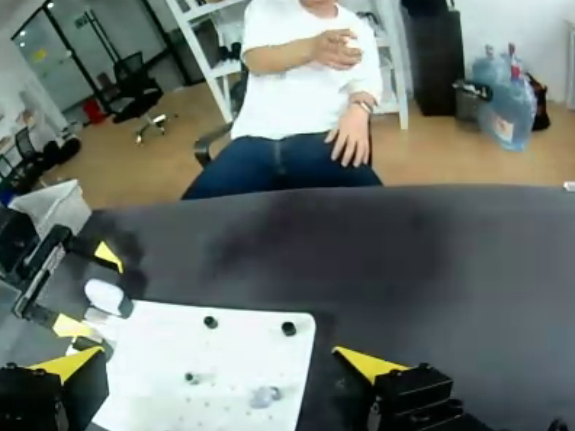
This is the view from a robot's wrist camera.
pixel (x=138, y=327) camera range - 30.2cm
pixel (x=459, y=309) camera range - 24.4cm
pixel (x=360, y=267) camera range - 30.5cm
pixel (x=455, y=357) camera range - 21.5cm
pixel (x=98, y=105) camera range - 383.4cm
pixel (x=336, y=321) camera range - 26.9cm
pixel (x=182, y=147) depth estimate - 240.6cm
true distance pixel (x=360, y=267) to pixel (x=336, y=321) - 6.4cm
